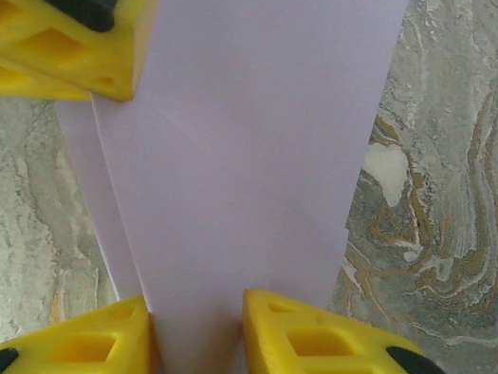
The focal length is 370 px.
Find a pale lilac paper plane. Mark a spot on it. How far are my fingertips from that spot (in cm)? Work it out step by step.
Where the fingertips would meet: at (202, 309), depth ~ 9.3 cm
Pale lilac paper plane: at (231, 157), depth ~ 11.2 cm
Forward = object depth - fingertip depth = 11.2 - 9.3 = 1.9 cm
Right of the fingertips ~ 0.9 cm
Down from the fingertips ~ -3.9 cm
Total distance = sqrt(forward**2 + right**2 + down**2) = sqrt(1.9**2 + 0.9**2 + (-3.9)**2) = 4.4 cm
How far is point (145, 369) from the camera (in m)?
0.074
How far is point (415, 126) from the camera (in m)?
0.131
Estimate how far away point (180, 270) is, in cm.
9.6
